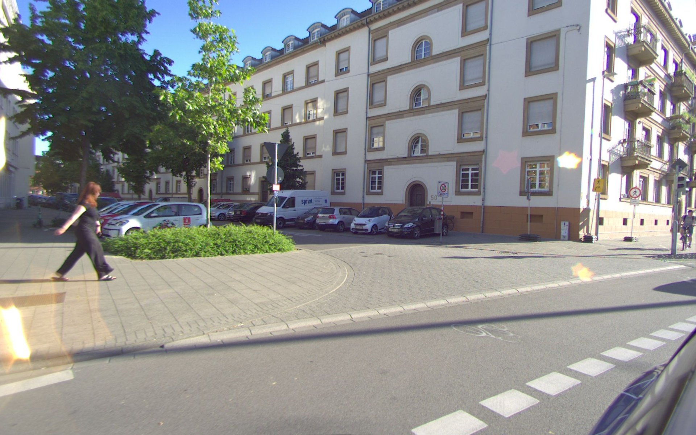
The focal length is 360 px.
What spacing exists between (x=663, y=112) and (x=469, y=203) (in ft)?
56.3

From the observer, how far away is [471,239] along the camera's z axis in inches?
676

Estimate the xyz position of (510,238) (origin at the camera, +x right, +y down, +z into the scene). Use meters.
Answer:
(8.14, 1.19, 17.47)

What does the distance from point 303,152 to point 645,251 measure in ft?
83.1

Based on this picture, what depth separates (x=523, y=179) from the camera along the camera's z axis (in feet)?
64.9

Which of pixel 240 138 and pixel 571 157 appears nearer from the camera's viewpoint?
pixel 571 157

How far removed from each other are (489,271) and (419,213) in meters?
9.50

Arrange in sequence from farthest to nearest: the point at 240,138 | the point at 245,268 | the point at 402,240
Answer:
the point at 240,138 → the point at 402,240 → the point at 245,268

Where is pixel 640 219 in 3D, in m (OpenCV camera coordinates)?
(19.44, 0.41, 23.52)

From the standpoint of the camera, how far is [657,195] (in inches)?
1019

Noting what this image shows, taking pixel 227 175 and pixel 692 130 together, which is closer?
pixel 692 130

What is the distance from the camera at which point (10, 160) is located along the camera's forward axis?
33098 millimetres

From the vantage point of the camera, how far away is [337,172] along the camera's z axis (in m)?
30.4

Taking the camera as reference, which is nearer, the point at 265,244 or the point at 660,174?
the point at 265,244

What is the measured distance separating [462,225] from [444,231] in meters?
2.87

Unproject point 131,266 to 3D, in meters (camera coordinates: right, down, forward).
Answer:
(-4.64, 1.11, 7.88)

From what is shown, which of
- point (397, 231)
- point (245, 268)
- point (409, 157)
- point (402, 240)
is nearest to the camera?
point (245, 268)

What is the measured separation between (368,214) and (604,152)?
1307 cm

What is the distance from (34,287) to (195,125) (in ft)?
18.0

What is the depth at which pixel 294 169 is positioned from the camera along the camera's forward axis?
1131 inches

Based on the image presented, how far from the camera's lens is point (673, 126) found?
90.0 feet

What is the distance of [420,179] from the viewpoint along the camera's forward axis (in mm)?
24232

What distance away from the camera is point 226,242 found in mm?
10343
